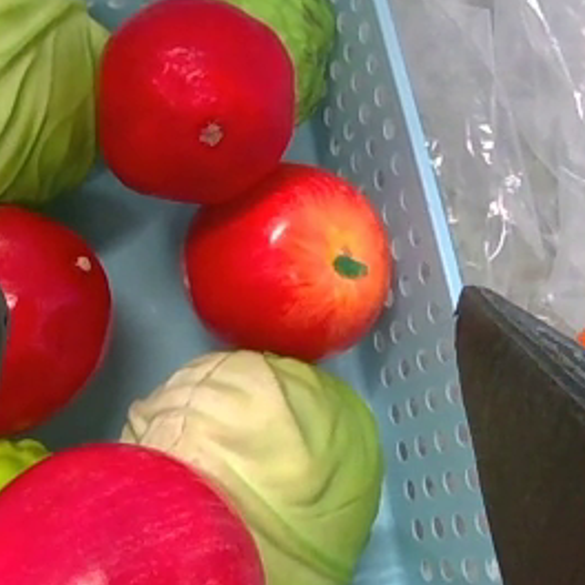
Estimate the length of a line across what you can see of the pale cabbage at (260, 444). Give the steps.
True size ≈ 8.5 cm
Edge pixels: (197, 356), (352, 573)
Size in pixels = sqrt((352 - 197)^2 + (573 - 356)^2) = 267 px
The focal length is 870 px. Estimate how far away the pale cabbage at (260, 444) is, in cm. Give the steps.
Depth = focal length * true size / size in pixels = 870 * 8.5 / 267 = 27.7 cm
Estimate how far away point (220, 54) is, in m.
0.282
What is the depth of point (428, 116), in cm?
43.4
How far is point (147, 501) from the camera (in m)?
0.203
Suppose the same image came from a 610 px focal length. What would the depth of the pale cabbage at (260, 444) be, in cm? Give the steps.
Depth = focal length * true size / size in pixels = 610 * 8.5 / 267 = 19.4 cm
